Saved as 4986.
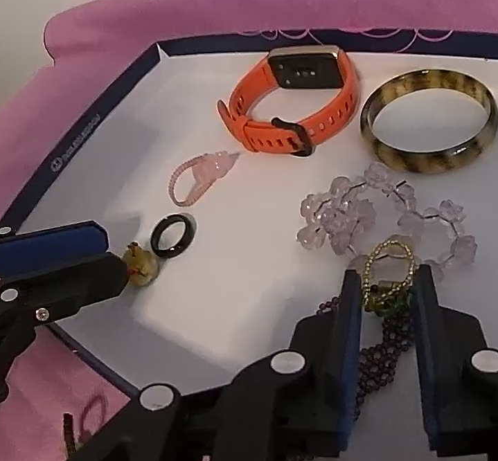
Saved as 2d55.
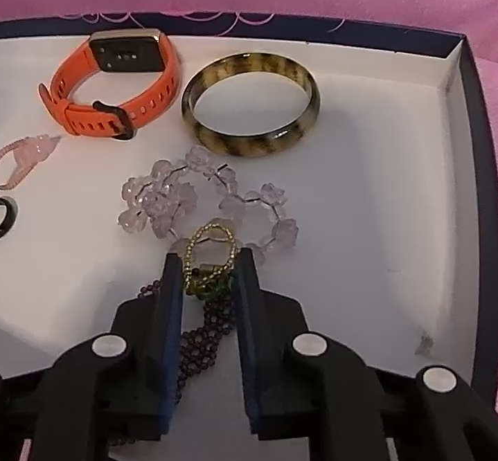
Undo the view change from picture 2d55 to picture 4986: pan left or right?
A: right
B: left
A
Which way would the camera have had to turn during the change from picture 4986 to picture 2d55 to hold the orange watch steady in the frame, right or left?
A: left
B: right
A
